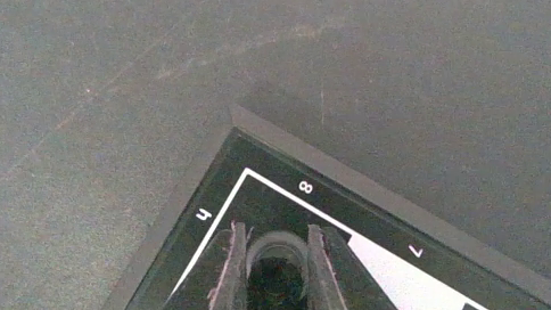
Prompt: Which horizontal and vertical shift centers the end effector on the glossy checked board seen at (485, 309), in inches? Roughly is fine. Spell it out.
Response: two inches right; one inch down

